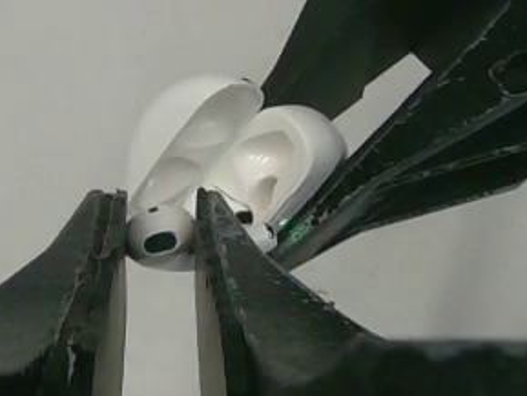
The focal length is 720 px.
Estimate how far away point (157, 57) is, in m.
0.57
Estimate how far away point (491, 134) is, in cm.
17.3
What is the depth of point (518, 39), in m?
0.14
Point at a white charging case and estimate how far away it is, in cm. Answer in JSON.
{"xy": [206, 135], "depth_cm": 17.4}
